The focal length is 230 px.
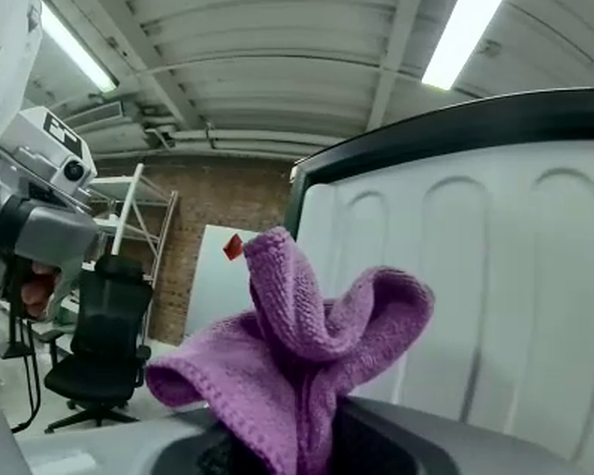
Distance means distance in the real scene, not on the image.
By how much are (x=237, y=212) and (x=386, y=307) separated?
2.201 m

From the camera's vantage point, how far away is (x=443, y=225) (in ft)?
0.377

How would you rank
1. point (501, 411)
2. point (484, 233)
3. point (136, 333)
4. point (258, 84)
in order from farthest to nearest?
point (258, 84) → point (136, 333) → point (484, 233) → point (501, 411)

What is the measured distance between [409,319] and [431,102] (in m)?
2.090

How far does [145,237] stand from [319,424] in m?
2.406

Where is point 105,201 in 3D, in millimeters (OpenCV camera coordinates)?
(-2292, -530, 2318)

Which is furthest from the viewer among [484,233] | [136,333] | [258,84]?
[258,84]

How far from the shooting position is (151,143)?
227.0 centimetres

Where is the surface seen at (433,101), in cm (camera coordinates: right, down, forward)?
(103.0, -111.3, 152.8)

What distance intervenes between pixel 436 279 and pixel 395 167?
8.3cm

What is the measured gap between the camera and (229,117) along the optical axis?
7.347 ft

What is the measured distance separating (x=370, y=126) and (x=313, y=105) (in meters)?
0.535

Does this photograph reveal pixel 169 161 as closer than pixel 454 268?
No

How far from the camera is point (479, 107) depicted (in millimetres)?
102

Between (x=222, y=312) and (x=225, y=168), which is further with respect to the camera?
(x=225, y=168)

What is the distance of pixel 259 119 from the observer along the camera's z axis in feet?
7.249

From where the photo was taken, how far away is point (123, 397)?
2.698ft

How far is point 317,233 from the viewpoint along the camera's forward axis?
17.4 centimetres

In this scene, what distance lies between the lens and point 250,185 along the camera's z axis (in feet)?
7.382

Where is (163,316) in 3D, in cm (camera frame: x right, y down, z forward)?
(-132.9, 73.1, 195.0)

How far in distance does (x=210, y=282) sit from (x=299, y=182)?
1392mm

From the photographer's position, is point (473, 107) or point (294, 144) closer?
point (473, 107)

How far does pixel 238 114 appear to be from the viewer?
7.181ft
